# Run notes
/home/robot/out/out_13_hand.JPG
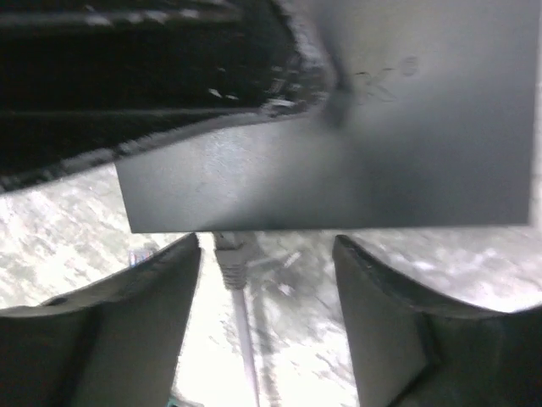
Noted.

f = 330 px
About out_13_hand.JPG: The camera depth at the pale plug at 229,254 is 6.2 inches.
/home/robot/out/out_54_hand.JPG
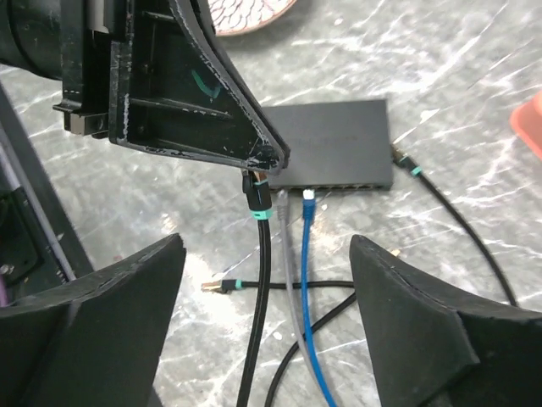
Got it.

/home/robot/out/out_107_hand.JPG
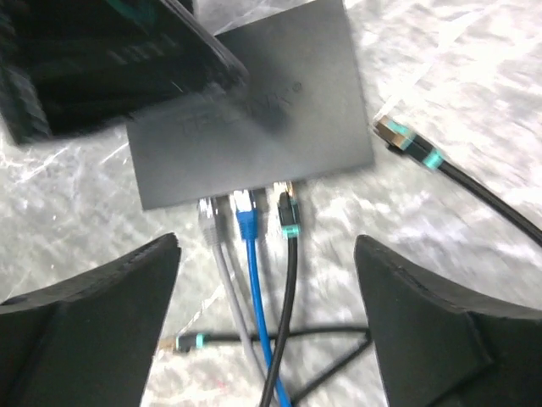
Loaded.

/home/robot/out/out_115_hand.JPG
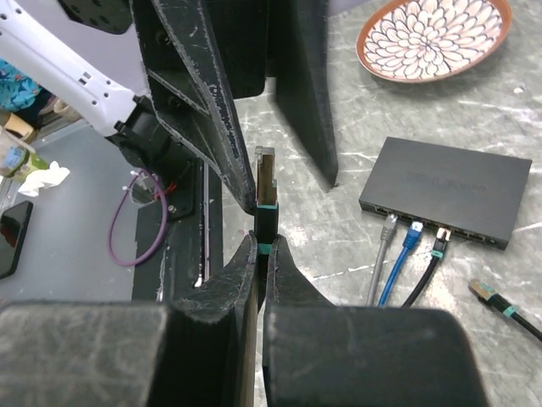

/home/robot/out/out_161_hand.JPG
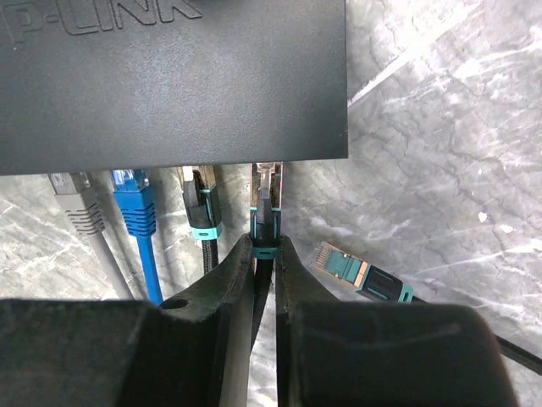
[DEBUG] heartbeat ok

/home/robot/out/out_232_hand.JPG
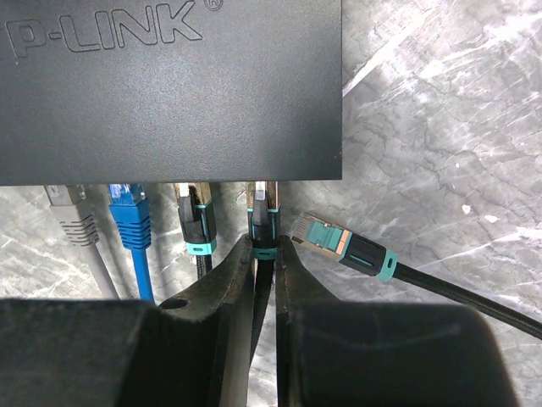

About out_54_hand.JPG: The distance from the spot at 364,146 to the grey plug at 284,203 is 4.1 inches.
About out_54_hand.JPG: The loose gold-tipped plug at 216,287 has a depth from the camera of 14.1 inches.
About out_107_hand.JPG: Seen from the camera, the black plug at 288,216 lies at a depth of 8.3 inches.
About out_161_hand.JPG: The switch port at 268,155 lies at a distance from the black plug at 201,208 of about 1.6 inches.
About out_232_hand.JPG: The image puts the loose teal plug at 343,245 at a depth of 5.3 inches.
